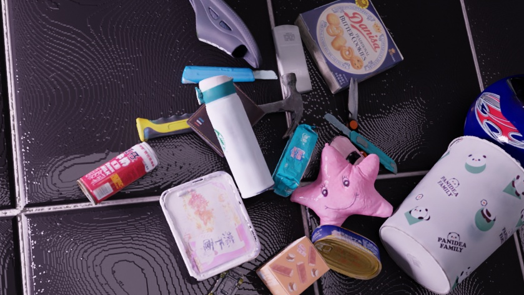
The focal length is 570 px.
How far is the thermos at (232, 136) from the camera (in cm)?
104.7
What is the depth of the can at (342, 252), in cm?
111.7
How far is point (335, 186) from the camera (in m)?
1.083
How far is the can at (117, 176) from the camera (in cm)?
101.4
